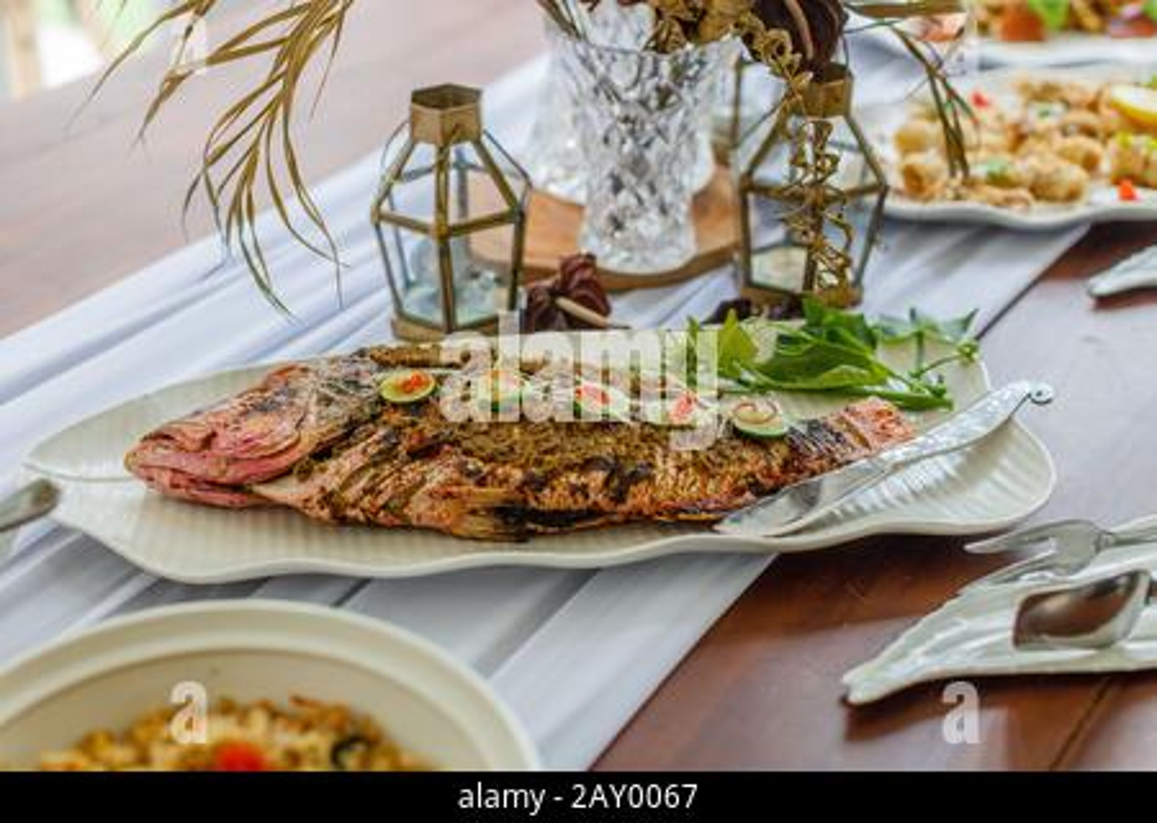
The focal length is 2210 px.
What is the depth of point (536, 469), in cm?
104.2
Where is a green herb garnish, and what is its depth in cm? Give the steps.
Position in the image: (842, 356)
Endpoints: (690, 351), (975, 358)
Apparent span = √((975 − 690)² + (358 − 351)²) = 285 px
Actual span ≈ 15.2 cm
Distance = focal length × actual span ÷ apparent span = 2210 × 15.2 ÷ 285 = 117.9 cm
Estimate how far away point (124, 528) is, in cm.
104.7
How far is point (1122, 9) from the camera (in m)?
1.730
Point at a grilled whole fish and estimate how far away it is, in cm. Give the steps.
Position in the image: (476, 456)
Endpoints: (129, 456), (901, 441)
Apparent span = √((901 − 129)² + (456 − 441)²) = 772 px
Actual span ≈ 36.7 cm
Distance = focal length × actual span ÷ apparent span = 2210 × 36.7 ÷ 772 = 105.1 cm
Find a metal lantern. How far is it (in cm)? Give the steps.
Position in the image: (451, 219)
Endpoints: (446, 86), (451, 333)
Apparent span = √((451 − 446)² + (333 − 86)²) = 247 px
Actual span ≈ 13.9 cm
Distance = focal length × actual span ÷ apparent span = 2210 × 13.9 ÷ 247 = 124.4 cm
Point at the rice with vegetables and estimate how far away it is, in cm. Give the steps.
Position in the image: (245, 744)
Endpoints: (39, 765), (420, 759)
Apparent span = √((420 − 39)² + (765 − 759)²) = 381 px
Actual span ≈ 15.7 cm
Distance = focal length × actual span ÷ apparent span = 2210 × 15.7 ÷ 381 = 91.1 cm
